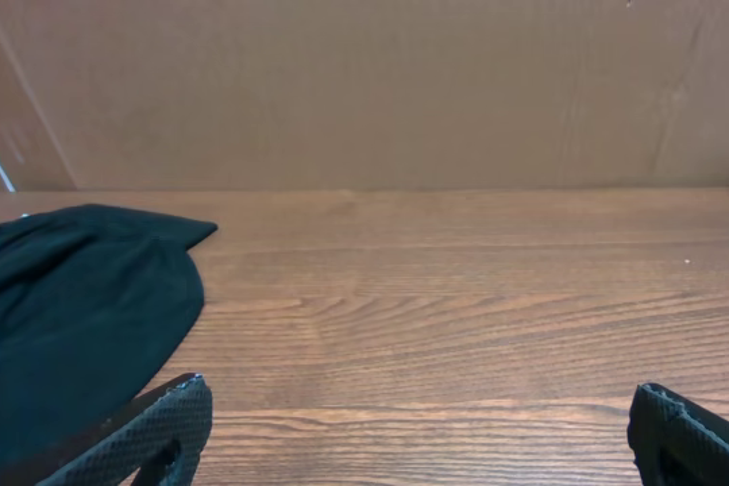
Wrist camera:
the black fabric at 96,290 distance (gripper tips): 15.6 in
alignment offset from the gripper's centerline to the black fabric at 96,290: left 11.1 in, down 5.1 in
